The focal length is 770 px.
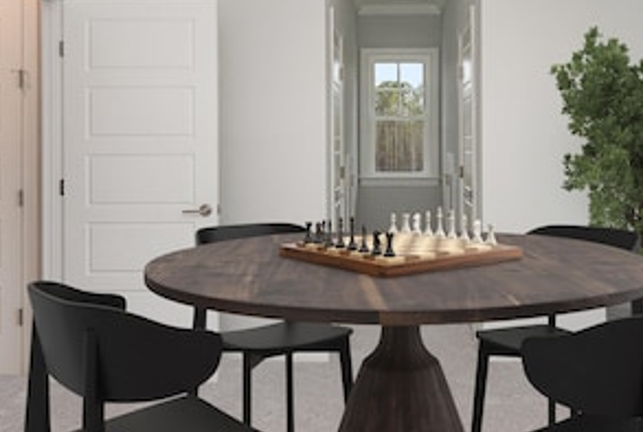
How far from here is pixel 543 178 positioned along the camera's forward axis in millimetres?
4440

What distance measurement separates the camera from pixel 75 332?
5.12 ft

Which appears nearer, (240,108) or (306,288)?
(306,288)

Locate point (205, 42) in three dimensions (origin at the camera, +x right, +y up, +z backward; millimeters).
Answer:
(-612, 927, -4115)

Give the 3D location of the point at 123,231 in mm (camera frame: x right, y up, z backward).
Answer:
(-1032, -67, -4245)

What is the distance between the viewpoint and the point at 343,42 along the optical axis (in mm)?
6208

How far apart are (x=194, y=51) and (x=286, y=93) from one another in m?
0.66

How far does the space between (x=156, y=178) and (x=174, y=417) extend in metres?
2.45

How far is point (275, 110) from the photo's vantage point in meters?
4.57

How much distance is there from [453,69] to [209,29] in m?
3.36

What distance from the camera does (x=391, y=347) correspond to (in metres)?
2.15

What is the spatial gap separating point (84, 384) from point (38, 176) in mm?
3033

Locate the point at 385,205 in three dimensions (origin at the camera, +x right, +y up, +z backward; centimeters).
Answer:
(70, 13, -841)

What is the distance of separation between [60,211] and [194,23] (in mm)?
1225

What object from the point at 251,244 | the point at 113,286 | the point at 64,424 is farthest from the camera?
the point at 113,286

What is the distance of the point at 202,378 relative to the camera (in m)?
1.56

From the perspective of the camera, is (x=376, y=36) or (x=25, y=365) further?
(x=376, y=36)

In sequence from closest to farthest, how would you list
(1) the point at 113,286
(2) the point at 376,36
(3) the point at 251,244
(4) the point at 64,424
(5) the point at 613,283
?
(5) the point at 613,283 → (3) the point at 251,244 → (4) the point at 64,424 → (1) the point at 113,286 → (2) the point at 376,36

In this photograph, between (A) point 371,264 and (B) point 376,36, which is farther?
(B) point 376,36

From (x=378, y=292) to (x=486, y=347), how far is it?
96 cm

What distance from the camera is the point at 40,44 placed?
4.20 m

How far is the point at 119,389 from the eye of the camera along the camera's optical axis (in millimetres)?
1563

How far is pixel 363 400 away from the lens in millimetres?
2131
